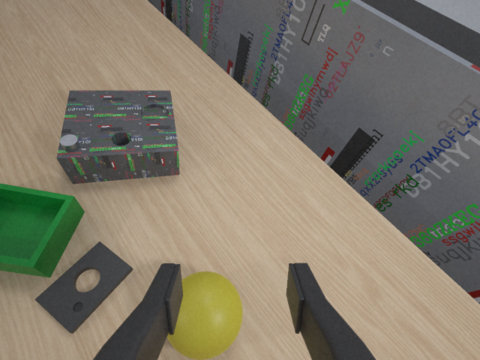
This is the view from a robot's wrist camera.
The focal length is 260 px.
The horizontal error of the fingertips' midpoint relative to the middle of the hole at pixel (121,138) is 22.4 centimeters.
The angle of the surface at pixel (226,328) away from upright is 48 deg.
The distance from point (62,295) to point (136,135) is 18.6 centimeters.
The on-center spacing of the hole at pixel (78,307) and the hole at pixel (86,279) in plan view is 2.5 centimeters.
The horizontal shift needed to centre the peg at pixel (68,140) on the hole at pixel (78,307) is 16.5 centimeters.
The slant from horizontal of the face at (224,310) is 25 deg.
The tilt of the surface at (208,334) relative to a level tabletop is 36 deg.
